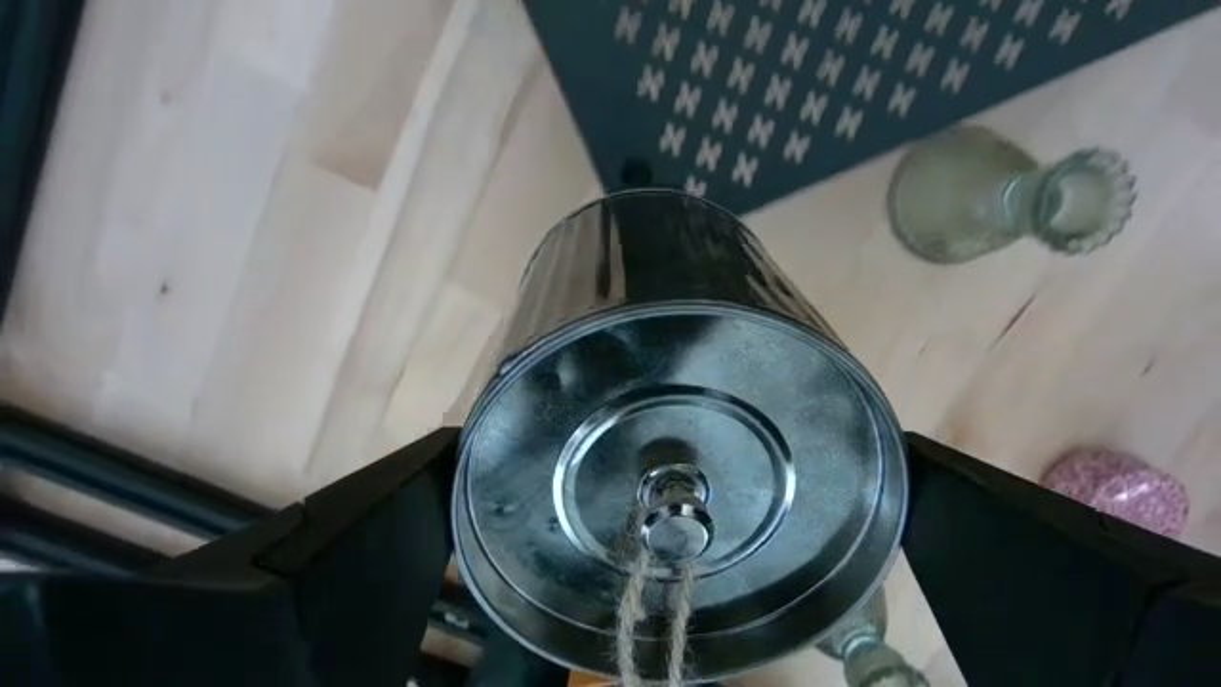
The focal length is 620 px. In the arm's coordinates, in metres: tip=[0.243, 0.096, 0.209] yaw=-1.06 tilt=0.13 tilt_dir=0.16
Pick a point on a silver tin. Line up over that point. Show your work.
Silver tin: at (672, 499)
Going straight down, the gripper lands at: (673, 457)
Error right in the image ~ -0.002 m
Error up in the image ~ 0.000 m
Image right, in the arm's axes = (cos(yaw), sin(yaw)) = (cos(-1.06), sin(-1.06)) = (0.489, -0.872)
Image up, in the arm's axes = (-sin(yaw), cos(yaw)) = (0.872, 0.489)
Move = error right * image right + error up * image up = -0.002 * (0.489, -0.872) + 0.000 * (0.872, 0.489) = (-0.001, 0.002) m
Goal = tip + move = (0.243, 0.096) + (-0.001, 0.002) = (0.242, 0.098) m
Distance to move = sqrt((-0.001)**2 + 0.002**2) = 0.002 m
Lined up before moving (within 0.02 m)? 0.002 < 0.02, so yes
